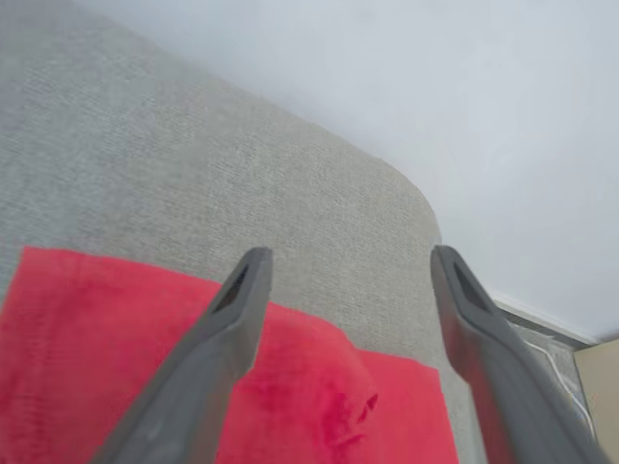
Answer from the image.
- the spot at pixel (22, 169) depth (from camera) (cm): 21.4
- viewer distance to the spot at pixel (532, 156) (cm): 50.4
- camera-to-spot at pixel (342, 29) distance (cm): 40.7
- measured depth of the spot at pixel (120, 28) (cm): 30.6
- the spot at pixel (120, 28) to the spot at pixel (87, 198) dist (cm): 15.8
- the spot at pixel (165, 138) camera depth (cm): 27.0
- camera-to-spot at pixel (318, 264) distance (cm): 28.4
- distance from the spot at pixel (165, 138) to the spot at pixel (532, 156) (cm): 45.8
